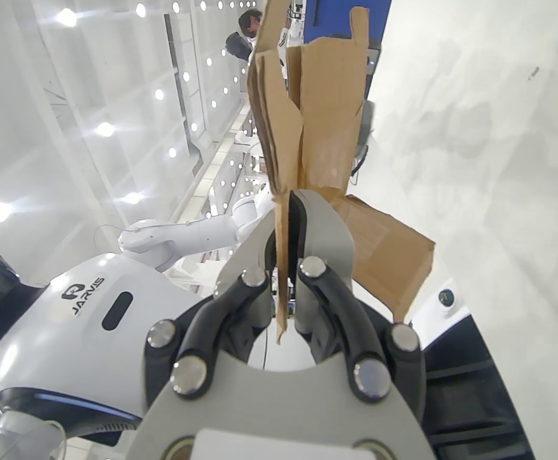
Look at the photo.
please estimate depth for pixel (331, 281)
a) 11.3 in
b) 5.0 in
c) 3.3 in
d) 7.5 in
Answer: c) 3.3 in
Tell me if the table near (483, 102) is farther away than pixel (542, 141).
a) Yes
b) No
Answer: a) Yes
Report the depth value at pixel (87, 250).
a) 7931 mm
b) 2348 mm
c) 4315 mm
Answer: c) 4315 mm
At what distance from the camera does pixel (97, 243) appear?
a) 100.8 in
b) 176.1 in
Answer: b) 176.1 in
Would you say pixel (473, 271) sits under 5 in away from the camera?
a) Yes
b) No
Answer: b) No
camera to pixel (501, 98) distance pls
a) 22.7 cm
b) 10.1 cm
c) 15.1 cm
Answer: a) 22.7 cm
